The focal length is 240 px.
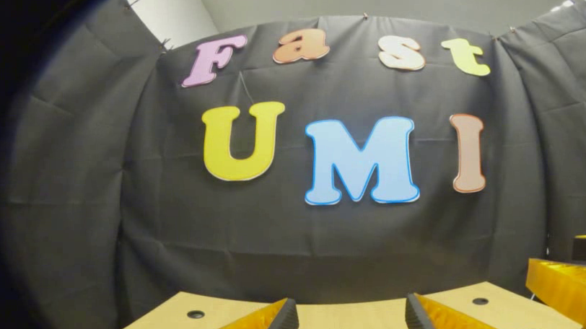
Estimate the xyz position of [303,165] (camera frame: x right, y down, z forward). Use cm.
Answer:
(3.0, 0.3, 68.2)

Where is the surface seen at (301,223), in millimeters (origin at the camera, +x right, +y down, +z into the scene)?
(21, 193, 654)

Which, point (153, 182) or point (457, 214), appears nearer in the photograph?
point (457, 214)

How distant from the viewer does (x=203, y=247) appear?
708 millimetres

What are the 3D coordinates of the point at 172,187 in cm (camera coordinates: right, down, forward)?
(-45.1, 7.6, 76.6)

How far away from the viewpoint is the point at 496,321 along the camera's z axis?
267 millimetres

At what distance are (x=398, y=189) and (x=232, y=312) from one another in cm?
65.3

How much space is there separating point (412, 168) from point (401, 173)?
0.041m

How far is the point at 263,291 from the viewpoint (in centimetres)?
64.4

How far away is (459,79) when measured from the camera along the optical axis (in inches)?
25.06

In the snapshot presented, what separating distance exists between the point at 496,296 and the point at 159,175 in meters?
1.278

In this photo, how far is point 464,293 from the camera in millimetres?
468

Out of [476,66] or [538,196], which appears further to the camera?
[476,66]

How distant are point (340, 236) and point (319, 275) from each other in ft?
0.522

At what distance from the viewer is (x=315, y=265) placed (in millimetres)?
626

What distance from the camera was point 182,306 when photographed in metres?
0.537

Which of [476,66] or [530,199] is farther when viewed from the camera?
[476,66]

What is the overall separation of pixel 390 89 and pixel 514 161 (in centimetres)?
51.5

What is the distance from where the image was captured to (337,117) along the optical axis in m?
0.691

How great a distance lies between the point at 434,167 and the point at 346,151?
27.9 centimetres

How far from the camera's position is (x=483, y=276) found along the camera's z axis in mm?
497
